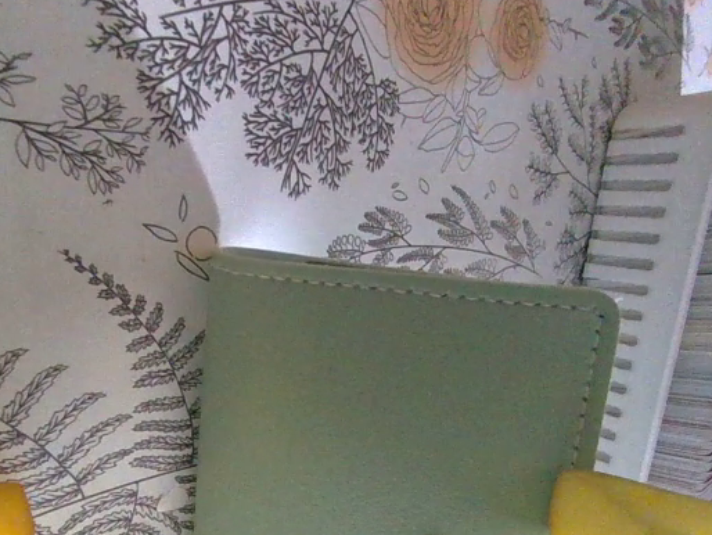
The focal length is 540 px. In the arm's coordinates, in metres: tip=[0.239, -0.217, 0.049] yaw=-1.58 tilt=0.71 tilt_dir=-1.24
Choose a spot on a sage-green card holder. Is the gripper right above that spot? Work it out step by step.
Sage-green card holder: pixel (385, 430)
Where the gripper would land: (238, 469)
Offset right in the picture ≈ 0.018 m
Offset up in the picture ≈ 0.011 m
Picture right, in the arm's axes = (cos(yaw), sin(yaw)) = (cos(-1.58), sin(-1.58)) = (-0.009, -1.000)
Picture up, in the arm's axes = (-sin(yaw), cos(yaw)) = (1.000, -0.009)
Move = offset right · picture right + offset up · picture up = 0.018 · (-0.009, -1.000) + 0.011 · (1.000, -0.009) = (0.011, -0.018) m
Goal = tip + move = (0.239, -0.217) + (0.011, -0.018) = (0.250, -0.235) m
Distance to move = √(0.011² + (-0.018)²) = 0.021 m
Lined up (within 0.02 m)? 0.021 ≥ 0.02, so no
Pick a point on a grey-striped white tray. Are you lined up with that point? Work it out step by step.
Grey-striped white tray: pixel (650, 251)
Where the gripper would land: (238, 469)
Offset right in the picture ≈ 0.178 m
Offset up in the picture ≈ 0.027 m
Picture right, in the arm's axes = (cos(yaw), sin(yaw)) = (cos(-1.58), sin(-1.58)) = (-0.009, -1.000)
Picture up, in the arm's axes = (-sin(yaw), cos(yaw)) = (1.000, -0.009)
Move = offset right · picture right + offset up · picture up = 0.178 · (-0.009, -1.000) + 0.027 · (1.000, -0.009) = (0.025, -0.178) m
Goal = tip + move = (0.239, -0.217) + (0.025, -0.178) = (0.264, -0.395) m
Distance to move = √(0.025² + (-0.178)²) = 0.180 m
Lined up (within 0.02 m)? 0.180 ≥ 0.02, so no
